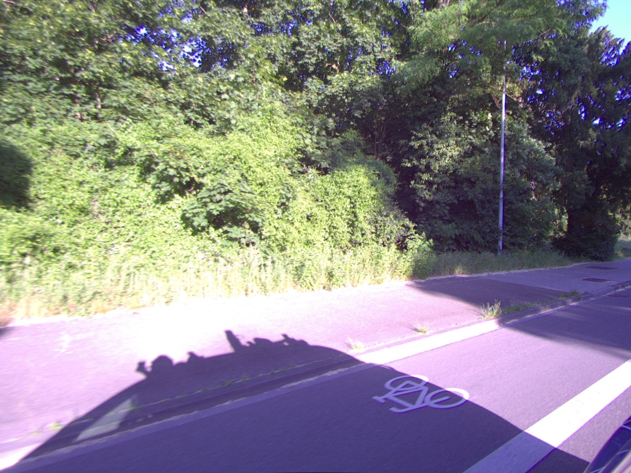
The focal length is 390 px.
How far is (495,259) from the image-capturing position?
43.8 ft

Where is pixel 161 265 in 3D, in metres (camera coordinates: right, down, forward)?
(-3.10, 0.57, 7.91)

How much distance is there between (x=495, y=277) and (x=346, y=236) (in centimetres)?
460

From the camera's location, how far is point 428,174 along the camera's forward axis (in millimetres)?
14563

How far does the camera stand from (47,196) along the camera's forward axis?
353 inches

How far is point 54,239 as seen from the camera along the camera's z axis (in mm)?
7742

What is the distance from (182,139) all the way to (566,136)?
1860 centimetres

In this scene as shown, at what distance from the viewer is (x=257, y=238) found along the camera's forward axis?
9377mm

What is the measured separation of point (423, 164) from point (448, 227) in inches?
95.8

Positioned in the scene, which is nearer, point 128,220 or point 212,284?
point 212,284

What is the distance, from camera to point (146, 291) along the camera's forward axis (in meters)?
6.72

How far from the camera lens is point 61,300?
19.9ft

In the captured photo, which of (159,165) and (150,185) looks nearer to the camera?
(159,165)

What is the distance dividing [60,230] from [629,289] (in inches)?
578

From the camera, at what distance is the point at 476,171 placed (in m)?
14.1

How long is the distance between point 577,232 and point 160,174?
20.6m

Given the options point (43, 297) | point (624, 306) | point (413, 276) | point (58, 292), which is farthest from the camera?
point (413, 276)

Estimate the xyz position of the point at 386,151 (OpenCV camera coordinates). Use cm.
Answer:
(298, -346, 1643)

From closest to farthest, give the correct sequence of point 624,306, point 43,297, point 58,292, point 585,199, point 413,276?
point 43,297 → point 58,292 → point 624,306 → point 413,276 → point 585,199

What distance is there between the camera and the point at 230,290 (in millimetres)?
7561

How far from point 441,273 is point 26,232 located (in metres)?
10.2

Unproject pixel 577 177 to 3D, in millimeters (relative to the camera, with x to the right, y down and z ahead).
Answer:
(11165, -2413, 16514)

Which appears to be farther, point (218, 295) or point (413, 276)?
point (413, 276)
